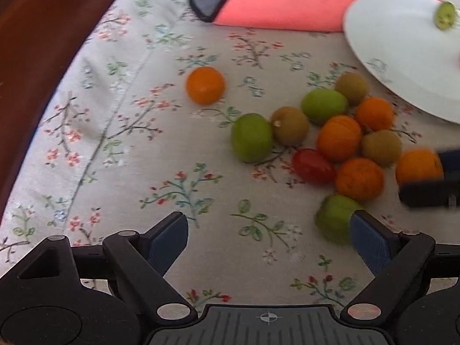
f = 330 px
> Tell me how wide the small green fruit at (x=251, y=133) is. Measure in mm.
From the image, the width of the small green fruit at (x=251, y=133) is estimated at 28 mm.
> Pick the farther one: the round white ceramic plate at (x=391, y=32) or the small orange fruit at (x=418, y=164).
In terms of distance to the camera, between the round white ceramic plate at (x=391, y=32) and the small orange fruit at (x=418, y=164) the larger belongs to the round white ceramic plate.
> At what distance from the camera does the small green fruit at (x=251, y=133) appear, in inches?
The z-distance from the camera to the small green fruit at (x=251, y=133) is 8.6 in.
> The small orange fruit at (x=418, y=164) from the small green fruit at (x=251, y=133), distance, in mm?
The small green fruit at (x=251, y=133) lies at a distance from the small orange fruit at (x=418, y=164) of about 110 mm.
